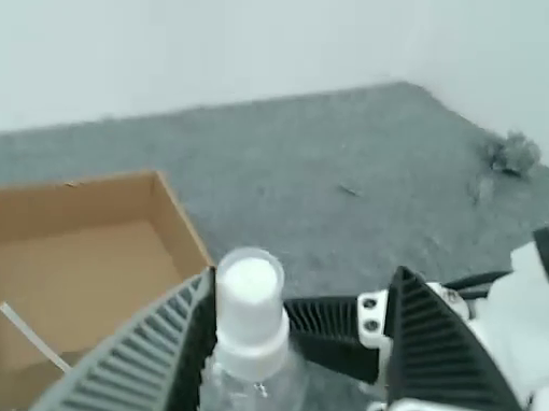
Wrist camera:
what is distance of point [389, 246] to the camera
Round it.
0.50 metres
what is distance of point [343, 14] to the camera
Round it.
0.66 metres
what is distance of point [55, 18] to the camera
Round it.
0.48 metres
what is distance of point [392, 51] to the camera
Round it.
0.76 metres
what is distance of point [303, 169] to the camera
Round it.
0.59 metres
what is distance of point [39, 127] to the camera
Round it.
0.55 metres
